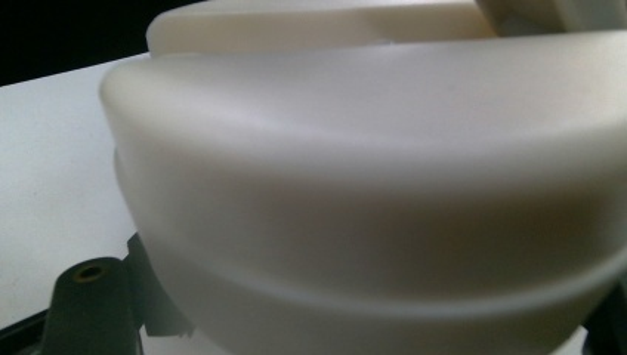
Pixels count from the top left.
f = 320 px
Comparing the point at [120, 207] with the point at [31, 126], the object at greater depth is the point at [31, 126].
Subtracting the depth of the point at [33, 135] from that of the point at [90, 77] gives 95 millimetres.
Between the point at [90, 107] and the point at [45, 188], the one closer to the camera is the point at [45, 188].
